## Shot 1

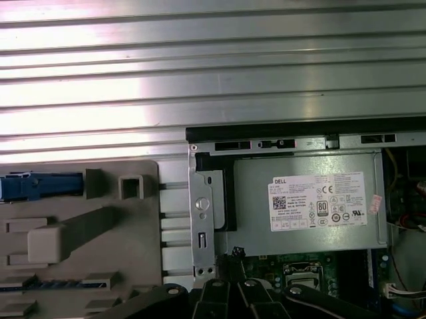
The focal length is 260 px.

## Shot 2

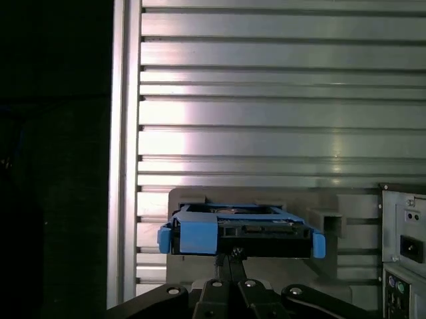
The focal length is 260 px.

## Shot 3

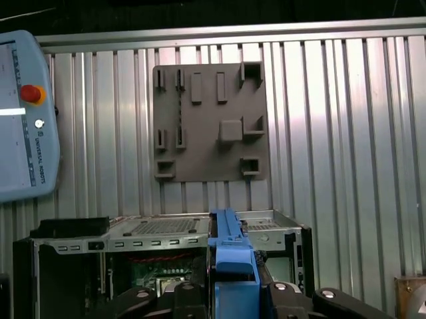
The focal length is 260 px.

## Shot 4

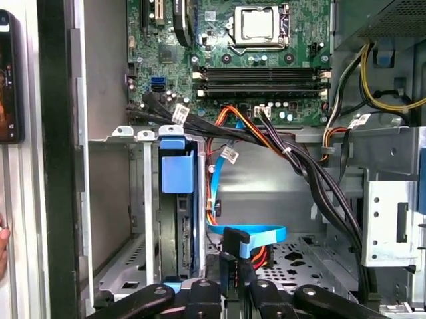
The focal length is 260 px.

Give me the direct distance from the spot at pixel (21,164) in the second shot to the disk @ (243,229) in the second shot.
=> 129.1 cm
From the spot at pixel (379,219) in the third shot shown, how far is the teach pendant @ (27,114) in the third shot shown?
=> 66.1 cm
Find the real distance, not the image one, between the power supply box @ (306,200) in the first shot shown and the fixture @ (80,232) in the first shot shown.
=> 21.8 cm
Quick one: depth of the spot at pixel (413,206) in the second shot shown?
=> 30.1 cm
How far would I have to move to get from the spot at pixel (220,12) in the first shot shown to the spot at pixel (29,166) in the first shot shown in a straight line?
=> 34.2 cm
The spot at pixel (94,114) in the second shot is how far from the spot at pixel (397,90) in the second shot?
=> 111.0 cm
